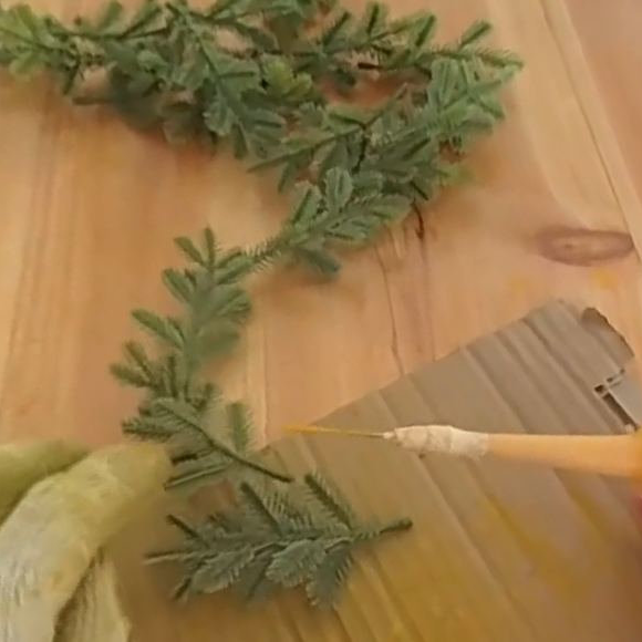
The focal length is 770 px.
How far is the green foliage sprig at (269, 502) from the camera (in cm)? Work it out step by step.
Endpoints: (130, 342), (397, 533)
Actual span ~ 13.2 cm
Span in pixels = sqrt((397 - 130)**2 + (533 - 342)**2) = 328 px
Depth = focal length * actual span / span in pixels = 770 * 13.2 / 328 = 31.0 cm
